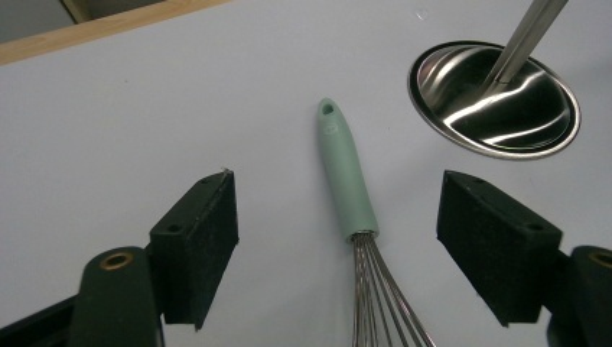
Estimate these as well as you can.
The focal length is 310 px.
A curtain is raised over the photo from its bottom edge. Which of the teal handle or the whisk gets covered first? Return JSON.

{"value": "the whisk"}

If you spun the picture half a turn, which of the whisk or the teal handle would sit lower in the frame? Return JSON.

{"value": "the teal handle"}

